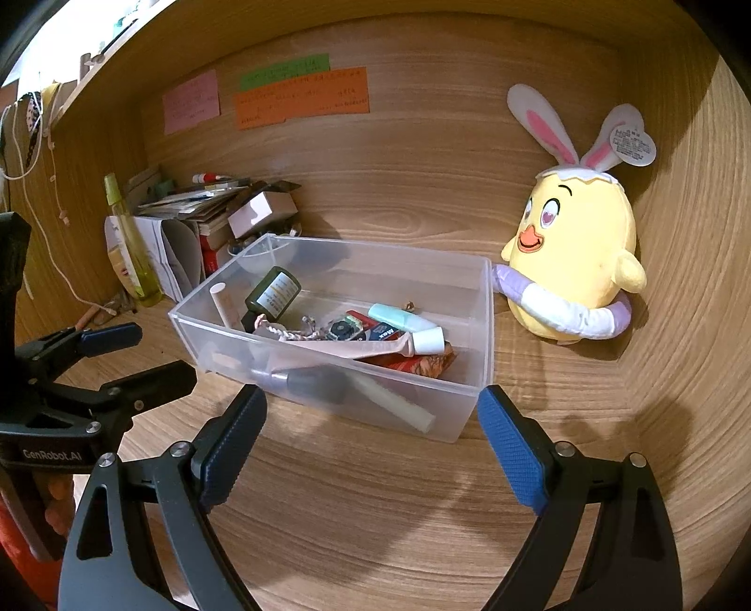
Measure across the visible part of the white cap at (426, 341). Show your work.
Actual span: about 2.3 cm
Edges: (414, 344), (443, 339)
Span in the image = sqrt((443 - 414)^2 + (344 - 339)^2) = 29 px
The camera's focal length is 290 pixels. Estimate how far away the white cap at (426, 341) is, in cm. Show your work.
Depth = focal length * actual span / span in the image = 290 * 2.3 / 29 = 23.0 cm
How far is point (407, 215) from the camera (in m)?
0.372
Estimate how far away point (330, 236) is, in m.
0.420
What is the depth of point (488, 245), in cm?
36.3
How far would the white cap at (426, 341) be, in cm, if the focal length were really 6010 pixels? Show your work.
Depth = focal length * actual span / span in the image = 6010 * 2.3 / 29 = 476.7 cm
